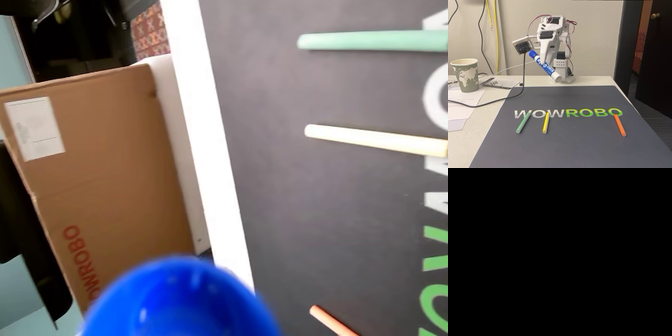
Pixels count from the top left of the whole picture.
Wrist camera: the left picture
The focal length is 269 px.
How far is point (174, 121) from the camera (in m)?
0.472
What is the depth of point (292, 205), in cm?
25.0
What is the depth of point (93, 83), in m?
0.386
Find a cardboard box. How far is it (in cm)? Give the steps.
Pixel: (98, 196)
Edge pixels: (65, 79), (146, 258)
Apparent size = √((146 - 65)² + (258 - 79)²) = 196 px
Actual size ≈ 32.6 cm
Depth = focal length × actual size / apparent size = 269 × 32.6 / 196 = 44.7 cm
